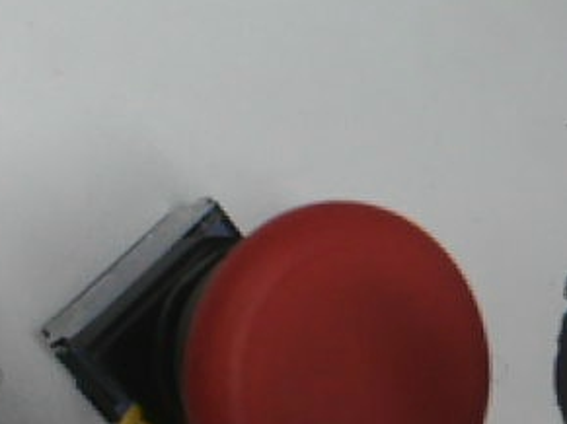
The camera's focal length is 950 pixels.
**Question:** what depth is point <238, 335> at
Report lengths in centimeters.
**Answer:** approximately 10.5 centimeters

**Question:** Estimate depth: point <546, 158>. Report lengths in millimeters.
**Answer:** approximately 219 millimeters

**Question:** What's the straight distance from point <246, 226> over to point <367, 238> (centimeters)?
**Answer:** approximately 7.7 centimeters

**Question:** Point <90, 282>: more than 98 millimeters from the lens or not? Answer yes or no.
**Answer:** yes

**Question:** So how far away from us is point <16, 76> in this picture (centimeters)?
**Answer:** approximately 17.0 centimeters

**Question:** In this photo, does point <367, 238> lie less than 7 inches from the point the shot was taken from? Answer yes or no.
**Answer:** yes

